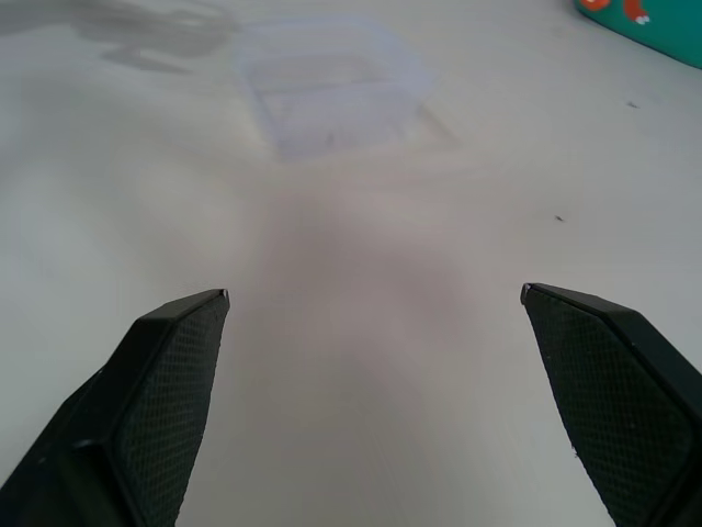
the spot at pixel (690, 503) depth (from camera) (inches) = 2.2
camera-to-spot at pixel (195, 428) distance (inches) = 3.2
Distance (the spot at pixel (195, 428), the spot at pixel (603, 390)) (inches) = 2.9
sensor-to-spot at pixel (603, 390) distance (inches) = 2.8
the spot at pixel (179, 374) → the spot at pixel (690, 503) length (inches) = 3.0
